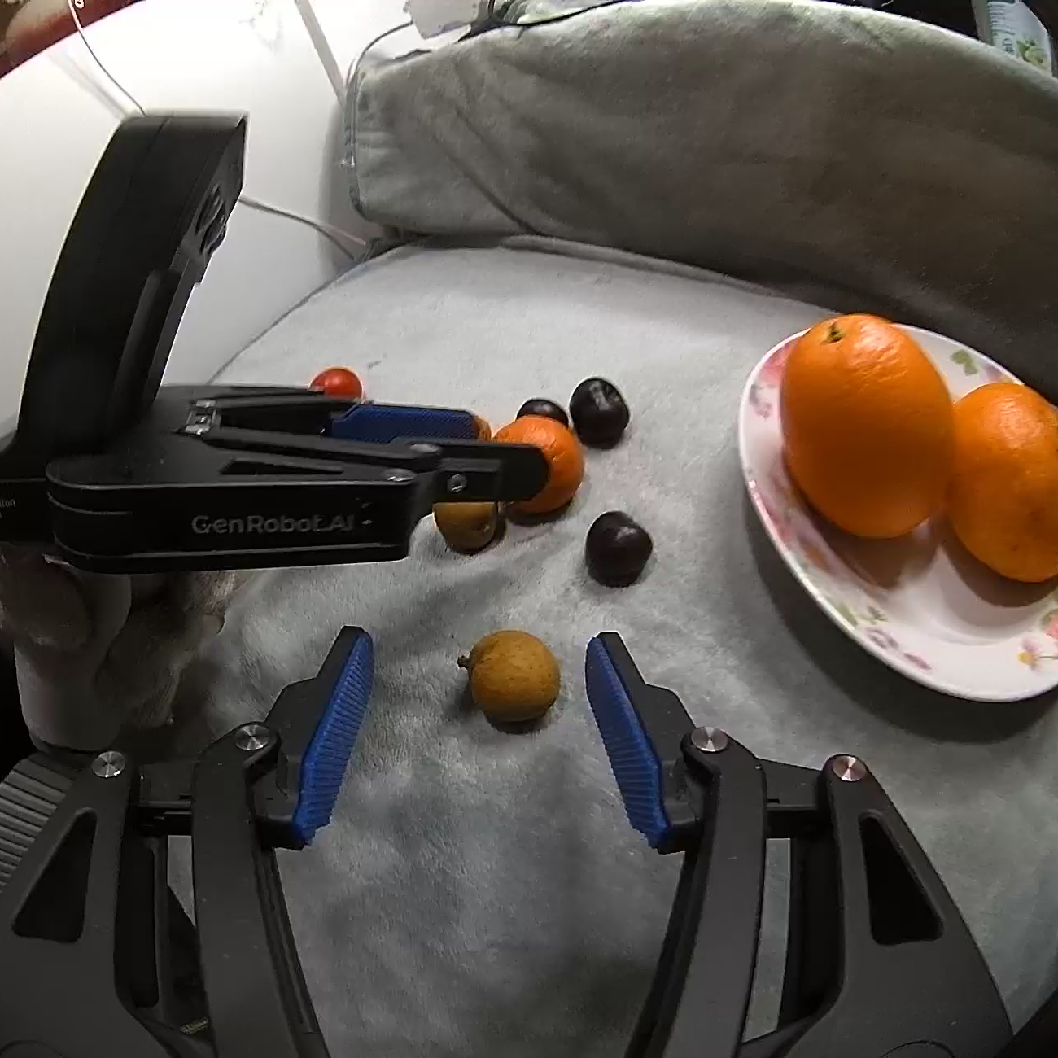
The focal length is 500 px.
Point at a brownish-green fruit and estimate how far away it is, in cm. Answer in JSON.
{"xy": [513, 670], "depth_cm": 13.3}
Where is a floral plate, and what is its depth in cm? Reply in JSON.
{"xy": [885, 608], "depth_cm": 11.3}
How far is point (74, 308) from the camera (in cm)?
7.2
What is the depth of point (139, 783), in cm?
6.3
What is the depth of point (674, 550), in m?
0.169
